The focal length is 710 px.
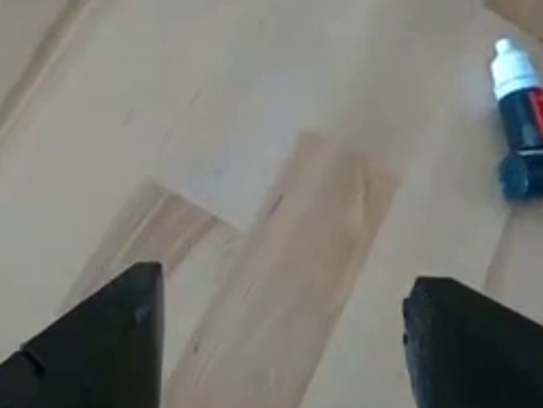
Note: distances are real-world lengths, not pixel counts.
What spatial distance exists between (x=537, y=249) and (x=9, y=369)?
24.6 cm

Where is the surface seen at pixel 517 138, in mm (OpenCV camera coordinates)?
(95, -26, 278)

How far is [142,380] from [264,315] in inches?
6.51

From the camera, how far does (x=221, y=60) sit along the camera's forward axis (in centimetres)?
27.6

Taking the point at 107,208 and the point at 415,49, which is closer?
the point at 107,208

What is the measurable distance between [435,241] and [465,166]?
0.03 m

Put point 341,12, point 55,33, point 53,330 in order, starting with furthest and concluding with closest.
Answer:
1. point 341,12
2. point 55,33
3. point 53,330

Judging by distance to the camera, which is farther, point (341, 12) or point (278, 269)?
point (341, 12)

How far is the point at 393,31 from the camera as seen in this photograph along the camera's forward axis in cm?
29.5

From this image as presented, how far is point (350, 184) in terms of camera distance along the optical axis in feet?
0.89

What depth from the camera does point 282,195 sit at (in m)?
0.27

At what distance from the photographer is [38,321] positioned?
0.766 ft

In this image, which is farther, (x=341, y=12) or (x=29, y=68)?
(x=341, y=12)

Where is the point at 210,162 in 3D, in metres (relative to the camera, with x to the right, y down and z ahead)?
(-0.023, -0.016, 0.262)

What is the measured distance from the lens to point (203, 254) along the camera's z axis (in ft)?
0.83

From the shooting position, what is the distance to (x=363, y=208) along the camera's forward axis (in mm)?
270

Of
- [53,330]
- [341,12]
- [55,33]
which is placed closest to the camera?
[53,330]

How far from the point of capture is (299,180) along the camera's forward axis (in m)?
0.27

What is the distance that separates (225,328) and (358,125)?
3.75 inches

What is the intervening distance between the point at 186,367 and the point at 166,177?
0.222 feet

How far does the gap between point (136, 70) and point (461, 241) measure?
0.14 meters

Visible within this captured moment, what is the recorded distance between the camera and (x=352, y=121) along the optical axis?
27.9cm

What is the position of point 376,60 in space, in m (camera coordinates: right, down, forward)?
(0.042, -0.059, 0.290)
